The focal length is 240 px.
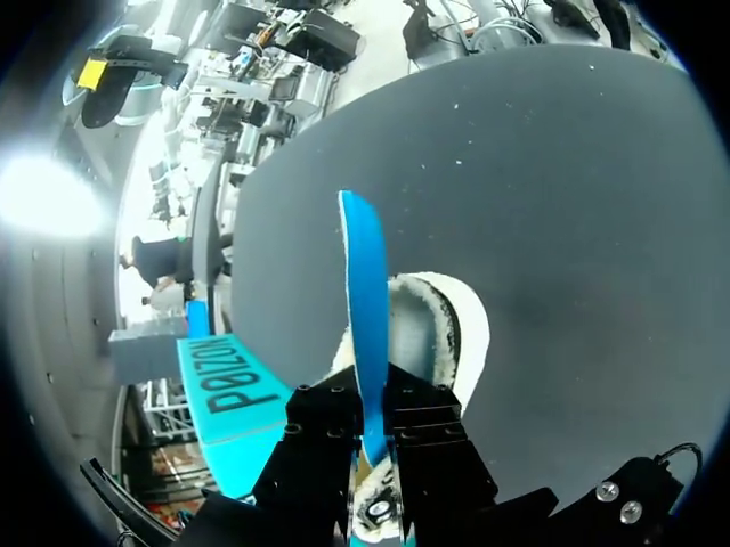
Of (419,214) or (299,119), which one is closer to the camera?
(419,214)

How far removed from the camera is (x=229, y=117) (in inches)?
102.96

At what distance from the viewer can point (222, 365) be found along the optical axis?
35.1cm

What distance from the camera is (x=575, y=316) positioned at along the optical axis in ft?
0.322

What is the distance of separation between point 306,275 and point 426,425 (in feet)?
0.766

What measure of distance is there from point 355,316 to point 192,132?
448.0cm

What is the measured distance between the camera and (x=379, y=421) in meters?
0.093

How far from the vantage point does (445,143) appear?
15.3 cm

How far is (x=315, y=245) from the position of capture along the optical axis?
264 mm

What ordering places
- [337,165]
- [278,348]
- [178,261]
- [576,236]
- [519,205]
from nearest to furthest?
1. [576,236]
2. [519,205]
3. [337,165]
4. [278,348]
5. [178,261]

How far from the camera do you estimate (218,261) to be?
100.4 cm

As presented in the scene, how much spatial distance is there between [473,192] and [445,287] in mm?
69

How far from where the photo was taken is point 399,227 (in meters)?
0.183

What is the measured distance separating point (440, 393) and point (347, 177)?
213mm

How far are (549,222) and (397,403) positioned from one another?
0.125 metres

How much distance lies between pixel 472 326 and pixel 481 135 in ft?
0.421

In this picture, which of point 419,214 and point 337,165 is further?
point 337,165

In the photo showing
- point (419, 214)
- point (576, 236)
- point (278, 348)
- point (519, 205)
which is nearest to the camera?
point (576, 236)

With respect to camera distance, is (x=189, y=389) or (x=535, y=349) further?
(x=189, y=389)

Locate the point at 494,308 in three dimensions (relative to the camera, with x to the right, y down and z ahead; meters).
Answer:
(0.075, 0.017, 0.134)

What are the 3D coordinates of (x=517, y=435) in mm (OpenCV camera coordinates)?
(96, 104, 114)

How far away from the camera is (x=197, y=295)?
1309 mm

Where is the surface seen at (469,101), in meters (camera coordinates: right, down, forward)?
(0.074, -0.136, 0.135)
